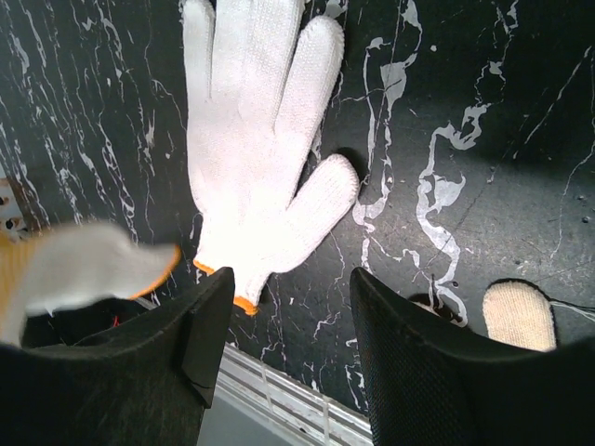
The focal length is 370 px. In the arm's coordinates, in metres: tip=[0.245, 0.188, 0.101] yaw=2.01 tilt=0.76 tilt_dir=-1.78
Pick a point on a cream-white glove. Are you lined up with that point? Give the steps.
Cream-white glove: pixel (258, 97)
Going straight down, the gripper lands at: (384, 210)
Offset right in the picture: about -0.084 m
Offset up in the picture: about 0.058 m
Picture right, in the arm's axes = (cos(yaw), sin(yaw)) = (cos(2.01), sin(2.01)) = (-0.425, 0.905)
Picture up, in the arm's axes = (-sin(yaw), cos(yaw)) = (-0.905, -0.425)
Move = offset right * picture right + offset up * picture up = -0.084 * (-0.425, 0.905) + 0.058 * (-0.905, -0.425) = (-0.017, -0.101) m
Target = tip + move = (0.245, 0.188) + (-0.017, -0.101) = (0.228, 0.087) m
Distance to move = sqrt((-0.017)^2 + (-0.101)^2) = 0.102 m
Lined up (within 0.02 m)? 0.102 >= 0.02, so no
